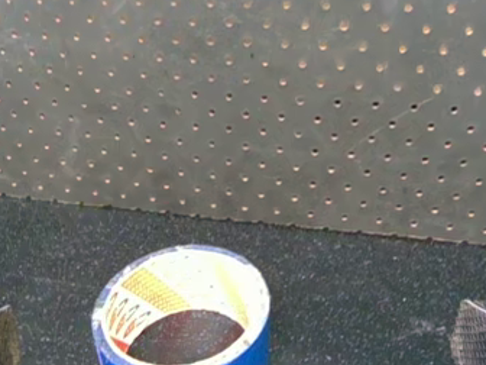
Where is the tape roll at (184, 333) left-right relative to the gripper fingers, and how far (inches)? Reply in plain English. With respect to the gripper tips, the lateral displacement of the tape roll at (184, 333) is 1.6 inches to the left.
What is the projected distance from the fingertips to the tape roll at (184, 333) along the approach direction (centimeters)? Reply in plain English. The along-axis distance from the fingertips to the tape roll at (184, 333) works out to 10.9 centimeters.
